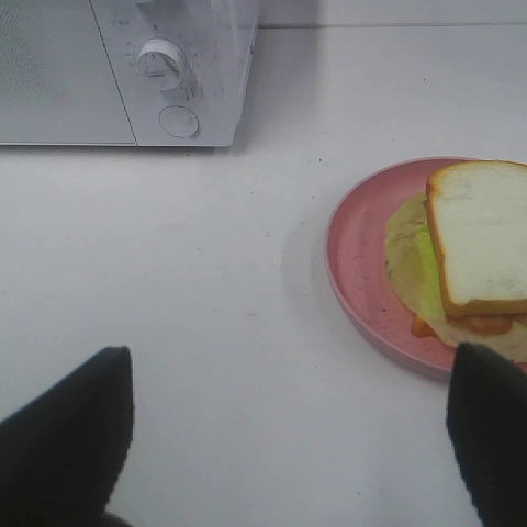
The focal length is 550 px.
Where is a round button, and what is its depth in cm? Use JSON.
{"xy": [177, 120], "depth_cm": 50.1}
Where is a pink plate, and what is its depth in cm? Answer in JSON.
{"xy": [355, 257], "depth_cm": 44.5}
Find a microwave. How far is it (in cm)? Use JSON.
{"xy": [38, 71], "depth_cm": 47.2}
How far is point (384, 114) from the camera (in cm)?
57.2
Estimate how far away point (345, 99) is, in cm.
59.2
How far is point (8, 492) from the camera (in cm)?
6.9
